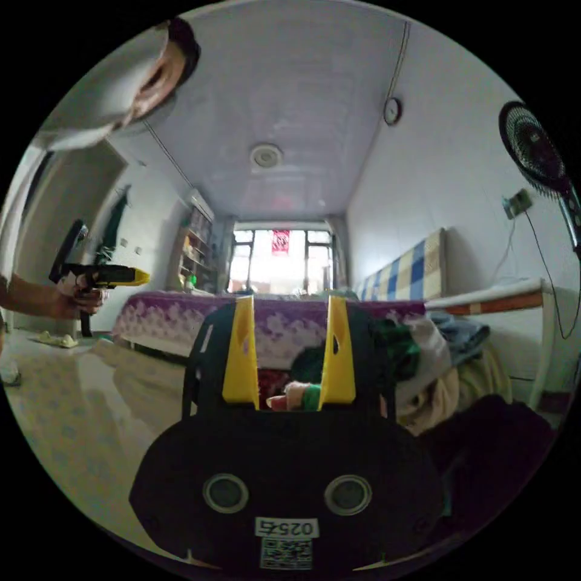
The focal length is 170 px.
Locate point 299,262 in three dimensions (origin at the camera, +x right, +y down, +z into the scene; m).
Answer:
(0.188, -0.985, 4.681)

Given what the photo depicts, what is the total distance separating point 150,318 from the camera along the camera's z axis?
1.13 m

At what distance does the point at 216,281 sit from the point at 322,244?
10.064ft

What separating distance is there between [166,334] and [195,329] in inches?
11.31

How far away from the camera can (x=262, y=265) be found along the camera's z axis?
4.61 meters

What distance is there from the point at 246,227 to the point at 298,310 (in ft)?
14.39

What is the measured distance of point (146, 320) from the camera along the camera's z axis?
111.9 cm

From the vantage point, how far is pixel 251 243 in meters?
4.67

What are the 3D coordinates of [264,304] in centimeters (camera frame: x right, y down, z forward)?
(-18.3, 4.1, 108.9)

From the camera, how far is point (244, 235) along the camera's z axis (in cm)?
469.4

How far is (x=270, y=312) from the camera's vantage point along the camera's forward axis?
107.9 cm

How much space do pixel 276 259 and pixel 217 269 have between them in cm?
161.3

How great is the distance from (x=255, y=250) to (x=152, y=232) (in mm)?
2785

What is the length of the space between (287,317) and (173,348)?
0.90 meters

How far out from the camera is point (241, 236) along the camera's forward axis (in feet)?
15.37

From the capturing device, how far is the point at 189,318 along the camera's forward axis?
1.13 meters

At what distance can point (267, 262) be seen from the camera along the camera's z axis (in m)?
4.63

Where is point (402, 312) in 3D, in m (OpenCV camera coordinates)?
(0.797, 0.107, 1.090)
